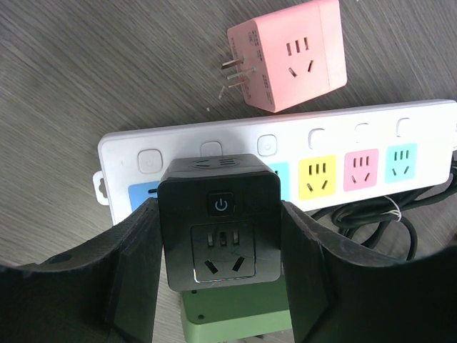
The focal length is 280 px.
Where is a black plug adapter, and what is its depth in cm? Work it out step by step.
Pixel: (219, 203)
Opposite edges: (161, 227), (280, 214)
Size in pixels = sqrt((280 - 161)**2 + (227 - 214)**2) = 120 px
Real size ~ 5.7 cm
Distance = focal length * real size / size in pixels = 280 * 5.7 / 120 = 13.3 cm
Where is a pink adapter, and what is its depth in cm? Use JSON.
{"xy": [288, 51], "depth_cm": 17.5}
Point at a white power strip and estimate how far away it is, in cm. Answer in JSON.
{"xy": [340, 156], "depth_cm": 22.2}
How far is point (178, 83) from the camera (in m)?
0.218
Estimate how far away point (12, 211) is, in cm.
21.0
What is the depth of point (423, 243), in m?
0.382
